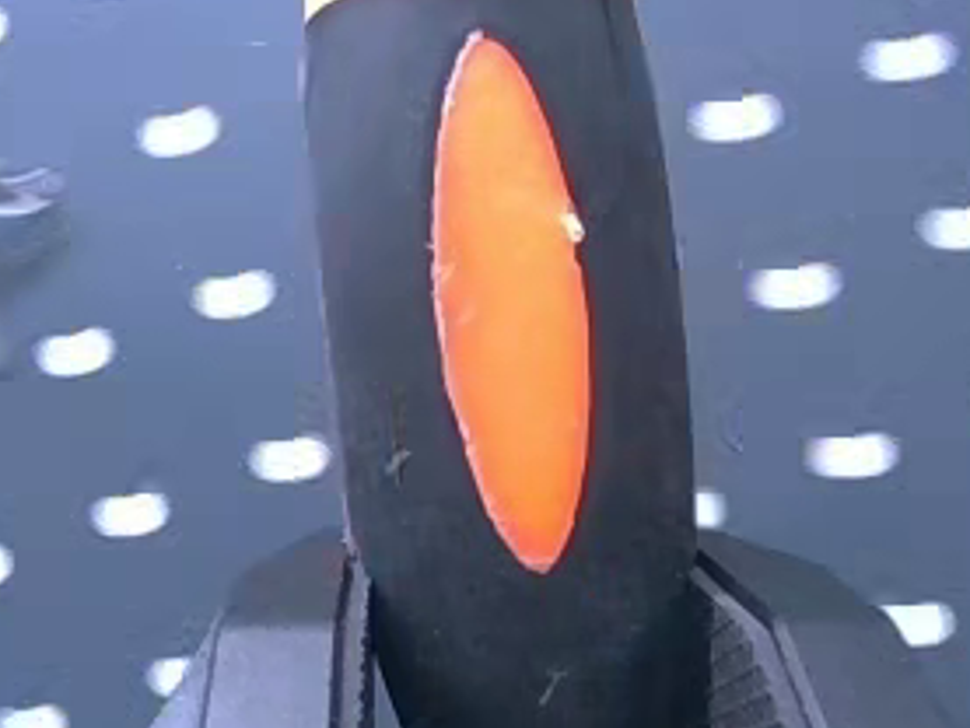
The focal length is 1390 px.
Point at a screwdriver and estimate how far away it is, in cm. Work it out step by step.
Location: (481, 106)
Opposite edges: (370, 578), (694, 543)
Size in the image = sqrt((694 - 370)^2 + (578 - 543)^2) = 326 px
Real size ≈ 2.1 cm
Distance from the camera = focal length * real size / size in the image = 1390 * 2.1 / 326 = 9.0 cm
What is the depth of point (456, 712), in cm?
8.6
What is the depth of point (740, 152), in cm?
16.4
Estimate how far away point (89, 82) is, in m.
0.172
